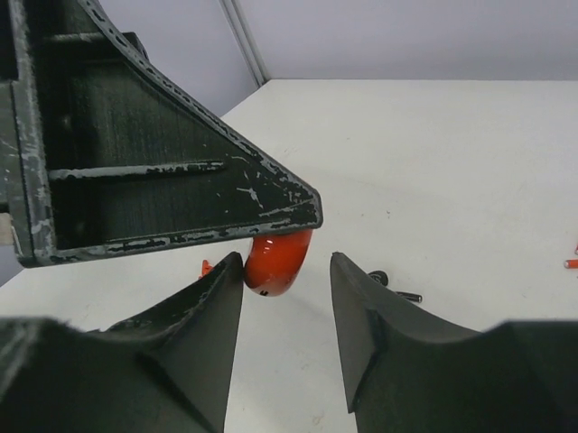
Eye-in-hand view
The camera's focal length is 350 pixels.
From where the picture was taken, the spot at pixel (23, 147) is about 3.5 inches away.
The camera sees the spot at pixel (60, 244) at a depth of 3.6 inches.
The spot at pixel (466, 220) is at a depth of 13.3 inches.
The spot at pixel (68, 266) is at a depth of 20.7 inches.
The distance from the spot at pixel (60, 244) to the spot at pixel (49, 304) is 18.9 inches.
In camera coordinates, the spot at pixel (11, 207) has a depth of 3.4 inches.
From the spot at pixel (68, 266) to the spot at pixel (23, 147) it is 20.6 inches.
